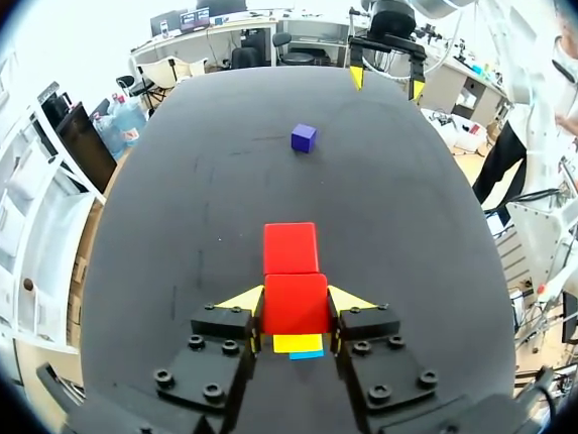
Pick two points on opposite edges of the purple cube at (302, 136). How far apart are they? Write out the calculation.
Actual size ≈ 4.0 cm
Opposite edges: (300, 150), (305, 125)
Apparent size = √((305 - 300)² + (150 - 125)²) = 25 px
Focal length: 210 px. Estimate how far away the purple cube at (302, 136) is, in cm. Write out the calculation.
Depth = focal length · actual size / apparent size = 210 · 4.0 / 25 = 33.6 cm
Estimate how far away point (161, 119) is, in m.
0.398
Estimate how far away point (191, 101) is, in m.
0.436
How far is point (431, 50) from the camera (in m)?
1.183
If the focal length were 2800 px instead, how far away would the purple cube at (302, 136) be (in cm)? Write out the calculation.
Depth = focal length · actual size / apparent size = 2800 · 4.0 / 25 = 448.0 cm
